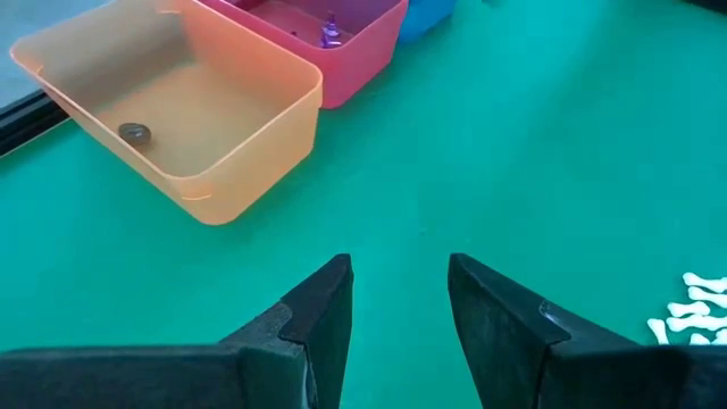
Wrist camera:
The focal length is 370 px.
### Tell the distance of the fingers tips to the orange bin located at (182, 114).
My estimate: 28.8 centimeters.

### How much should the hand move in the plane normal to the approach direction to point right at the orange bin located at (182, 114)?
It's 17.1 centimeters to the left and 2.3 centimeters up.

